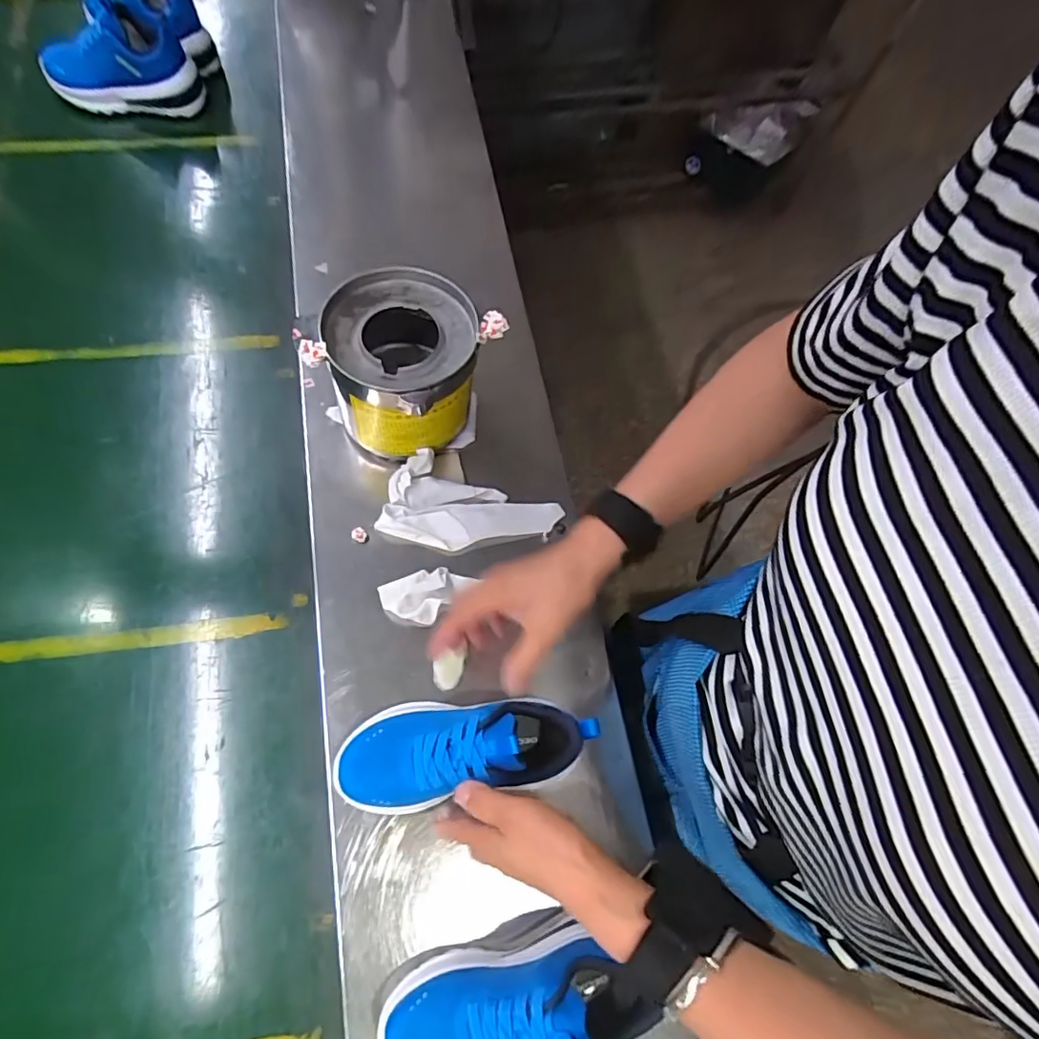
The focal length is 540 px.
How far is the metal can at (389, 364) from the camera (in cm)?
53.6
